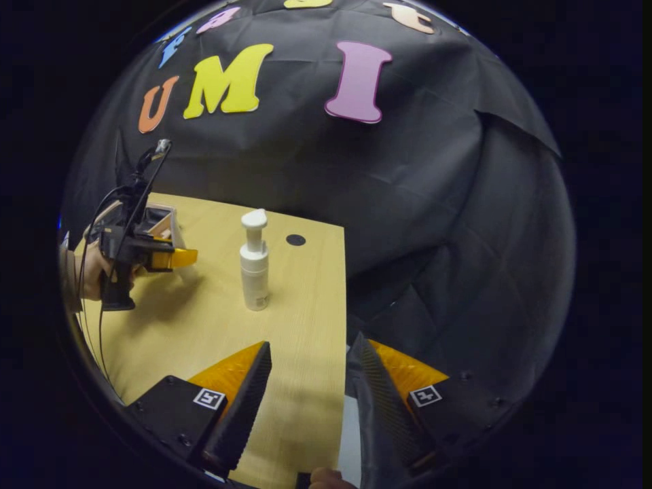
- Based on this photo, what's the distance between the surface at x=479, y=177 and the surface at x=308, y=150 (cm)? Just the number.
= 61.0
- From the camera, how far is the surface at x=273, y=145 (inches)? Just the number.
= 25.5
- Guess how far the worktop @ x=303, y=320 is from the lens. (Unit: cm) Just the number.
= 40.7
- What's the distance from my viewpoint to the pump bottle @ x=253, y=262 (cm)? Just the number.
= 32.3
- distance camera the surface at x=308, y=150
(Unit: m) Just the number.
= 0.657
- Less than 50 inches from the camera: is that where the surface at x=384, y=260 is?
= Yes.
